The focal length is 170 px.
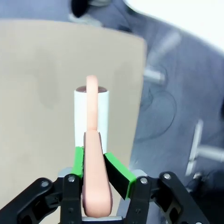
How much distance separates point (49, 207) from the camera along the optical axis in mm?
94

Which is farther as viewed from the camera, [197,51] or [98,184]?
[197,51]

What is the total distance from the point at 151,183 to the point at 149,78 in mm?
1352

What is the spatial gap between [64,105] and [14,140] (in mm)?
168

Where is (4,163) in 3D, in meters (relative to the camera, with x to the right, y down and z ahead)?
(-0.295, 0.143, 0.387)

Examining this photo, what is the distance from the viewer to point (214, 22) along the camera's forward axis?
1.844 feet

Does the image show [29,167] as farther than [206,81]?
No

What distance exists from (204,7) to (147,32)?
83.7 centimetres

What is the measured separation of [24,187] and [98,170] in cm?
39.8

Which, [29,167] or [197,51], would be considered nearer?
[29,167]

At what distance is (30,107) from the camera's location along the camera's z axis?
411 millimetres

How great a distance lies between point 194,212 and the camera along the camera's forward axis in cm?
7.5

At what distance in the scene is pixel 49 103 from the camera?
42.1 centimetres

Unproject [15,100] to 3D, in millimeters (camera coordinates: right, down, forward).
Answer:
(-260, -32, 404)

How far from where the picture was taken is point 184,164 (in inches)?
55.29

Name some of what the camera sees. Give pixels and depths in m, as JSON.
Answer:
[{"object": "lint roller", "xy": [90, 112], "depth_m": 0.170}]

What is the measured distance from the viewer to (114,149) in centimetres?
44.4

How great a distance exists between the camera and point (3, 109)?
396mm
